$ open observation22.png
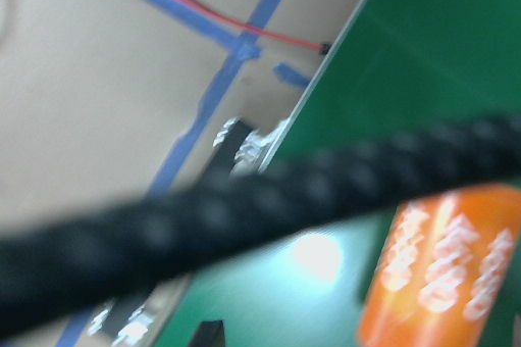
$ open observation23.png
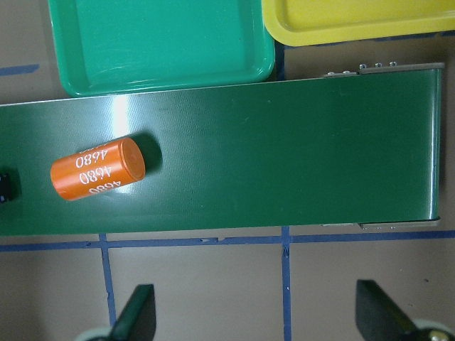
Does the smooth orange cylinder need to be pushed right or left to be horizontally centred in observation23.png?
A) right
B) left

A

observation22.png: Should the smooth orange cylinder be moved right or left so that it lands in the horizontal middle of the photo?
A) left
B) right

A

